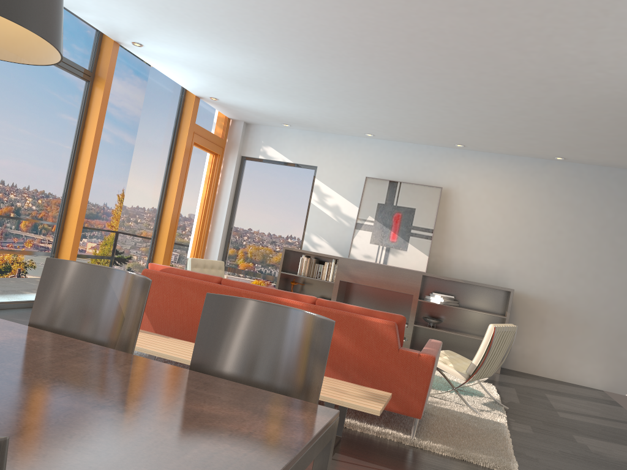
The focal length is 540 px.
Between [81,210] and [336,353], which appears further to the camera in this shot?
[81,210]

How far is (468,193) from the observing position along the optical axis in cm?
833

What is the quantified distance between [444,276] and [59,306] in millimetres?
6724

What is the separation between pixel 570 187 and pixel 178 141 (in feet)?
19.1

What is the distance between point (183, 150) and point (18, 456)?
743cm

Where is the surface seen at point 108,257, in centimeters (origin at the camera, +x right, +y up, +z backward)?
(-269, -36, -714)

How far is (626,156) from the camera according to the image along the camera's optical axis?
7.11 meters

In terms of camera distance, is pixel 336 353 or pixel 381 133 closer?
pixel 336 353

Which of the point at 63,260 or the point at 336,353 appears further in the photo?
the point at 336,353

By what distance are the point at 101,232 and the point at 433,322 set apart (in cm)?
467

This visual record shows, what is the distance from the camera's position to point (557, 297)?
7.86 meters

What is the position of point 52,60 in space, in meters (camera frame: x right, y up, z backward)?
(-0.81, 0.53, -1.69)

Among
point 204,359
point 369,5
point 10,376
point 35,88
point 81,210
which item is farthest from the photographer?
point 81,210

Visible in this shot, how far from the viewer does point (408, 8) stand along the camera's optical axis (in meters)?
4.18

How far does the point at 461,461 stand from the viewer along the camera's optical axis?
3568 mm

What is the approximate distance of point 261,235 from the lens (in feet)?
30.5

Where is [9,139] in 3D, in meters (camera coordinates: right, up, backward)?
(-3.01, 0.90, -5.37)

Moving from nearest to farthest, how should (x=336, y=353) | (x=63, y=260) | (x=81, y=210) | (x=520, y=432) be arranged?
(x=63, y=260)
(x=336, y=353)
(x=520, y=432)
(x=81, y=210)

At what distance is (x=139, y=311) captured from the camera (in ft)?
6.54

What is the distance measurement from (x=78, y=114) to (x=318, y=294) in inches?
173

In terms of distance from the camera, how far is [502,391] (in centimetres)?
615

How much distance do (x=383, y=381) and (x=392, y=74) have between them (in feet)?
10.9

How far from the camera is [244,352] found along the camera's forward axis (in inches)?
76.1
